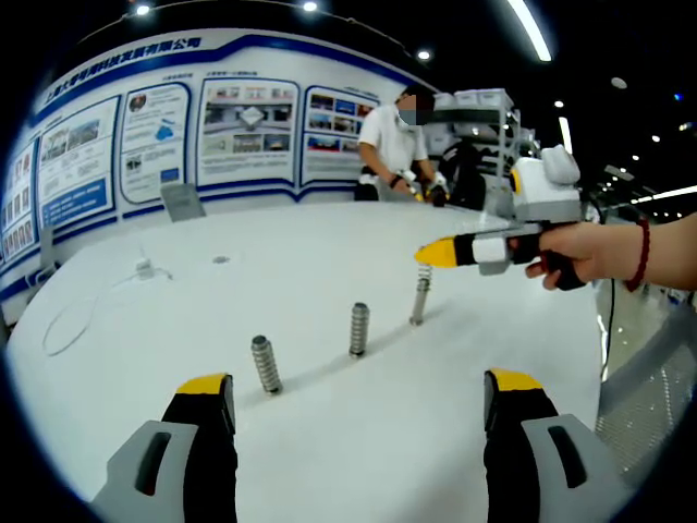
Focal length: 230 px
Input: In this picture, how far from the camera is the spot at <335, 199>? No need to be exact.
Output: roughly 253 centimetres
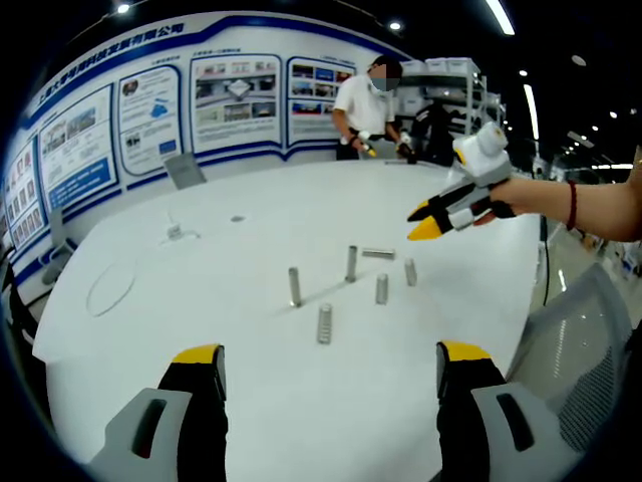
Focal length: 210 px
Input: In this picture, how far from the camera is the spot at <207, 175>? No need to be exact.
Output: roughly 183 centimetres
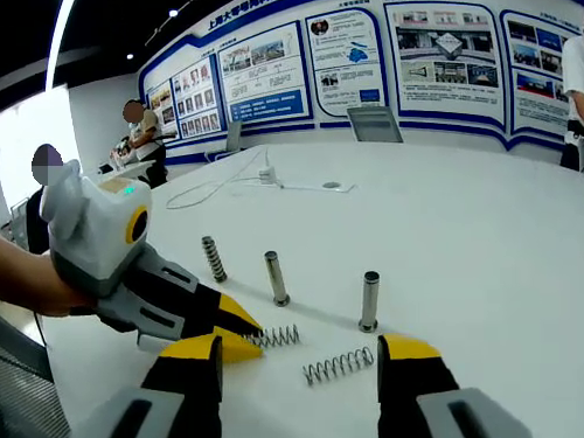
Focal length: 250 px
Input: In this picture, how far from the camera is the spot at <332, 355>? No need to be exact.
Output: roughly 17 centimetres
